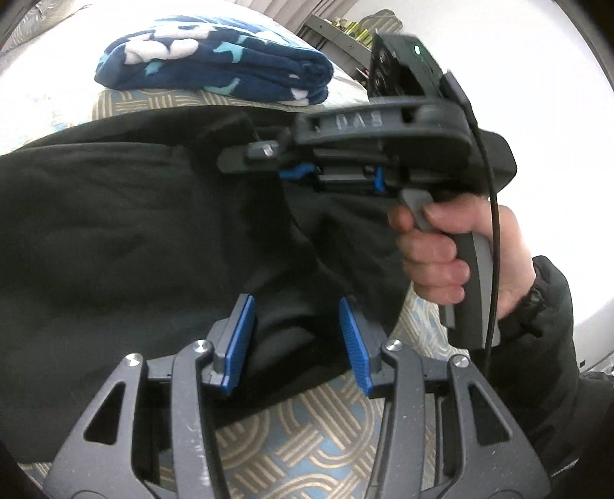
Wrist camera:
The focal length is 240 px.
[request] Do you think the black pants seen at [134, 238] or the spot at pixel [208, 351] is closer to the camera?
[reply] The spot at pixel [208, 351].
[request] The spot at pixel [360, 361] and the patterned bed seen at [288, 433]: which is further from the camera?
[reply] The patterned bed seen at [288, 433].
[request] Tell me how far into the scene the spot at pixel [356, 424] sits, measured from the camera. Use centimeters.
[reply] Approx. 14.5 centimetres.
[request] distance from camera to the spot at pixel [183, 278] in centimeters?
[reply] Approx. 12.3 centimetres.
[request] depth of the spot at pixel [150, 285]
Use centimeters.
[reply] Approx. 10.9 centimetres.
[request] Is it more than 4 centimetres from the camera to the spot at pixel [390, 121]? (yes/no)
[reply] Yes.
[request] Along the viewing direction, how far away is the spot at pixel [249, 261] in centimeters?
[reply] Approx. 15.0 centimetres.
